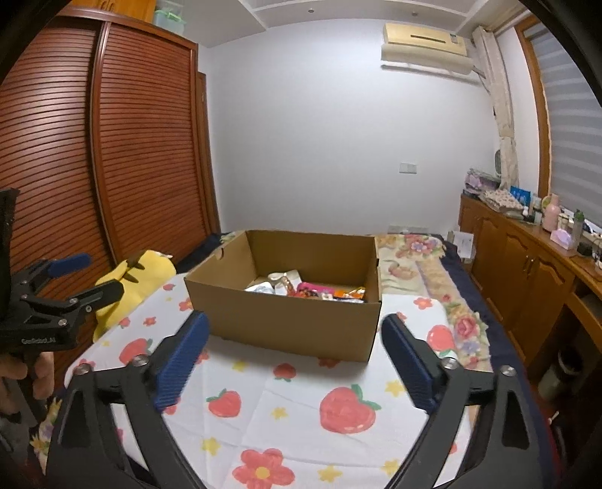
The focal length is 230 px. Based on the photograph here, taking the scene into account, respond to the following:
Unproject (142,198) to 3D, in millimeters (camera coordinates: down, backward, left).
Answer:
(-232, -873, 695)

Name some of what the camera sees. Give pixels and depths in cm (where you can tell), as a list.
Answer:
- open cardboard box (286,326): 32.4 cm
- floral quilt (417,263): 112.8 cm
- wooden cabinet (531,271)
- yellow plush toy (139,279): 71.0 cm

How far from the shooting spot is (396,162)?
1867 mm

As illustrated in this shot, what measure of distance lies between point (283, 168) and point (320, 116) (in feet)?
2.032

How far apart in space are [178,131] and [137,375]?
1.340 m

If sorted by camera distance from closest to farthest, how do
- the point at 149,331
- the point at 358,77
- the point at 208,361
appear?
the point at 208,361
the point at 149,331
the point at 358,77

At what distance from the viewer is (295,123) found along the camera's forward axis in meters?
1.931

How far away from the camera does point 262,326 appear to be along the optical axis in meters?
0.339

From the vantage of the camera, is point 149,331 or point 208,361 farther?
point 149,331

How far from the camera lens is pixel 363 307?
274 millimetres

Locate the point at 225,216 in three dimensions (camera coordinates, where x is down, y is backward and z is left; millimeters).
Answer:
(-364, -2506, 778)

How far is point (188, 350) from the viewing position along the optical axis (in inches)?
3.27

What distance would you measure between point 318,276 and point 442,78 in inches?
89.63

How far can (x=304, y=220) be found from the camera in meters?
2.318

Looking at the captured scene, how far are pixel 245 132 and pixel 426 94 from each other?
5.900 feet

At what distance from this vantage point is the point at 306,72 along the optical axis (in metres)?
1.689

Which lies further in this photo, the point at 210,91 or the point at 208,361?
the point at 210,91

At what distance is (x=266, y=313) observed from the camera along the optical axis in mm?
322
